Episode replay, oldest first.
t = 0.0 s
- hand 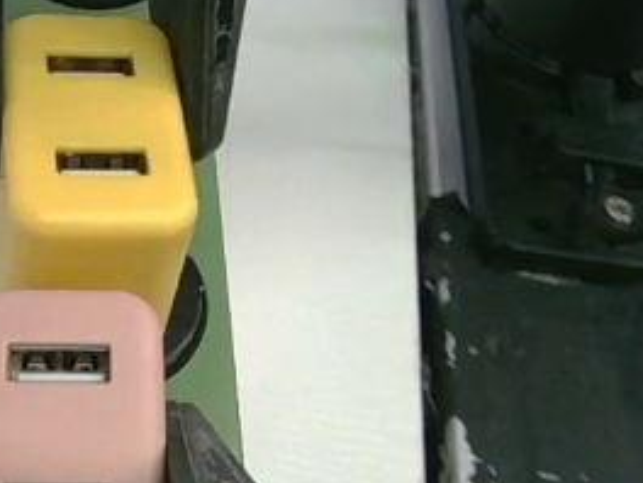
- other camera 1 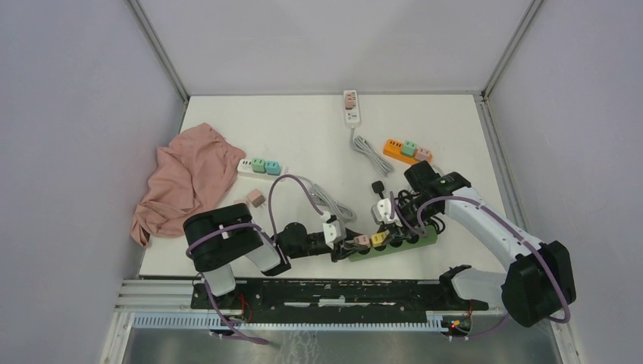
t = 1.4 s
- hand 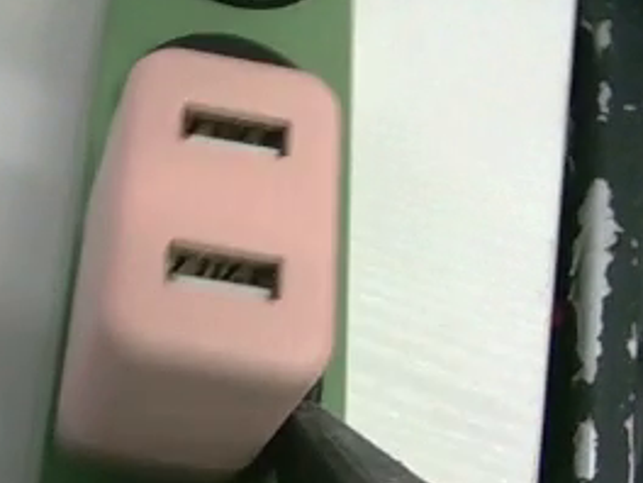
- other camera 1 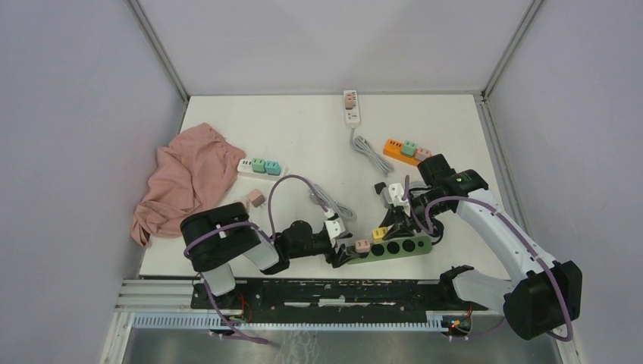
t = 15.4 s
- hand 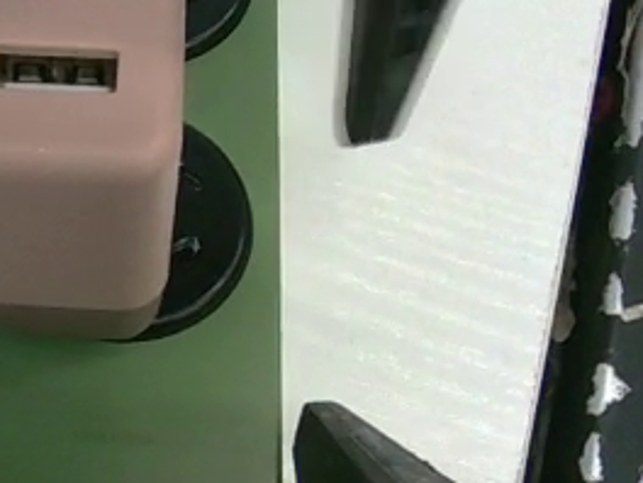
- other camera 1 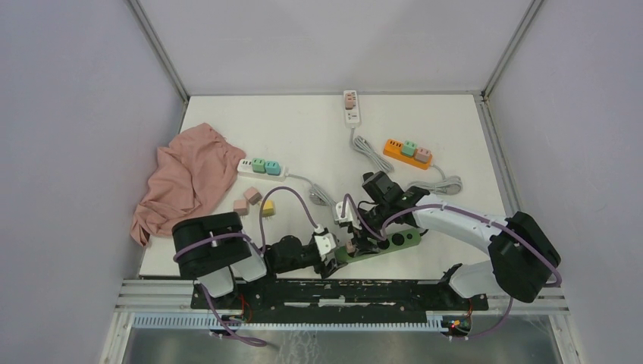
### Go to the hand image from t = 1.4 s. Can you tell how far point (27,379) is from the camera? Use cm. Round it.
18 centimeters

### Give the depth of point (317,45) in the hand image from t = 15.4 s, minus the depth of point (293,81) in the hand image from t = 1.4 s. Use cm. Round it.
8 centimeters

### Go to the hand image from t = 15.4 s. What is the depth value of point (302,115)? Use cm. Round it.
20 centimeters

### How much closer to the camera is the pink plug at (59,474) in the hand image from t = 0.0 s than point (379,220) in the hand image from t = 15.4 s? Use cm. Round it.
8 centimeters

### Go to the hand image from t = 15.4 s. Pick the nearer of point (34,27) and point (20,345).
Point (34,27)

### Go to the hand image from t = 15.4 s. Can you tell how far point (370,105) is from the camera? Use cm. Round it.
11 centimeters

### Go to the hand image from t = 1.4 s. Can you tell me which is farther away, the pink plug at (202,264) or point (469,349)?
Point (469,349)

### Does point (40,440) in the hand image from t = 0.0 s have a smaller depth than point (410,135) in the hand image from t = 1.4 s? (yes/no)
Yes

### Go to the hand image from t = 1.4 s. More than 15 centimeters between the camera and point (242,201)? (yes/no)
No

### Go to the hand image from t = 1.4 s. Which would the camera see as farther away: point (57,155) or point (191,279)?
Point (57,155)

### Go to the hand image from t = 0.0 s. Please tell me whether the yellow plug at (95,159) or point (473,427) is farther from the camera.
Point (473,427)

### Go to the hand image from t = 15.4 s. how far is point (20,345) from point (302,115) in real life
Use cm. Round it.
8 centimeters

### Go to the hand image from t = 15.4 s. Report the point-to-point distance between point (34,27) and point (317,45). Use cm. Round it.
11 centimeters

